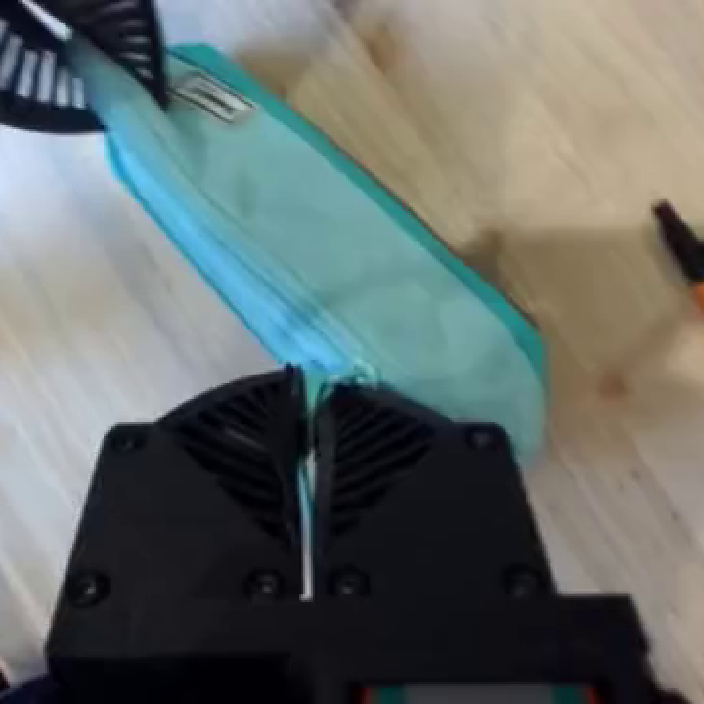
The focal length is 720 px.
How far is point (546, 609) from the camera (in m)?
0.101
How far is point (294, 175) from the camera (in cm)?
27.0
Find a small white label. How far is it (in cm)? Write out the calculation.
Location: (198, 88)
Edge pixels: (182, 80), (246, 115)
Apparent size = √((246 - 182)² + (115 - 80)²) = 73 px
Real size ≈ 2.9 cm
Depth = focal length × real size / apparent size = 720 × 2.9 / 73 = 28.6 cm
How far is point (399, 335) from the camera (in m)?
0.247
